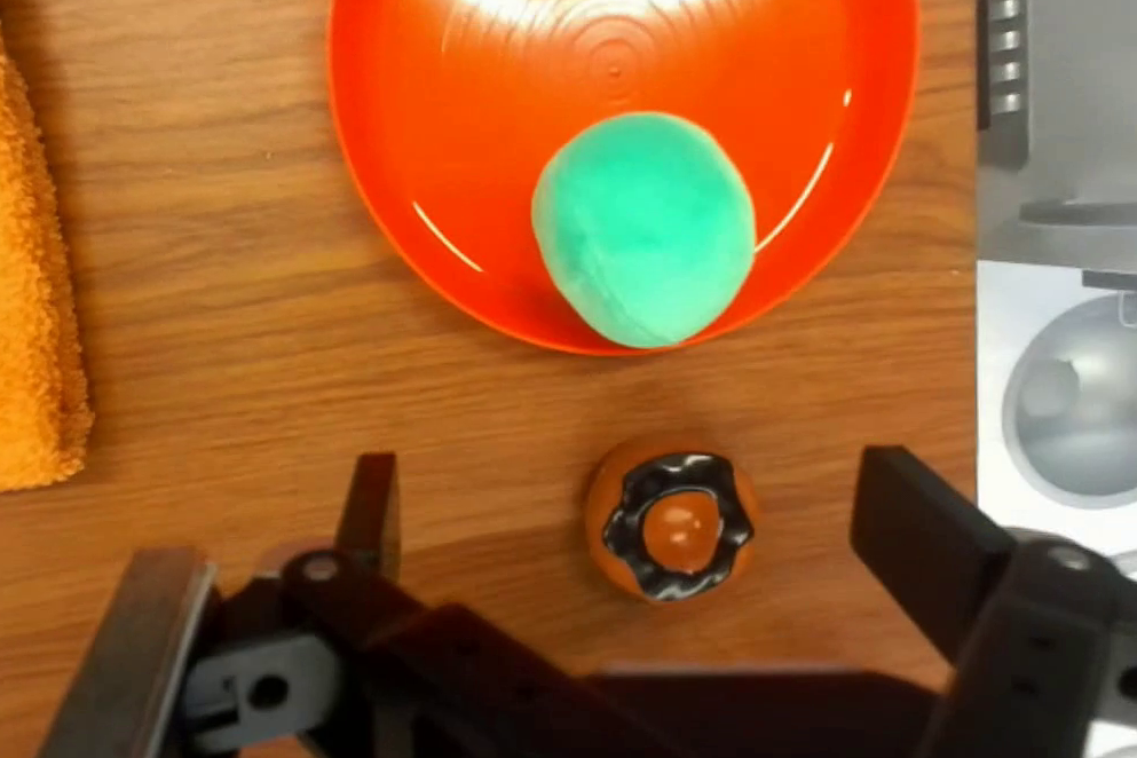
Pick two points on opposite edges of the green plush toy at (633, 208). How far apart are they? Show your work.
Actual size ≈ 6.5 cm
Opposite edges: (583, 132), (710, 323)
Apparent size = √((710 − 583)² + (323 − 132)²) = 229 px
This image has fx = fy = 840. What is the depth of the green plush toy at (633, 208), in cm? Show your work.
Distance = focal length × actual size / apparent size = 840 × 6.5 / 229 = 23.8 cm
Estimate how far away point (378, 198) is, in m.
0.272
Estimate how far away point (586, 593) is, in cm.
32.7
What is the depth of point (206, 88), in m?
0.278
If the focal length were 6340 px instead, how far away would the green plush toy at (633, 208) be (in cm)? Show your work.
Distance = focal length × actual size / apparent size = 6340 × 6.5 / 229 = 180.0 cm
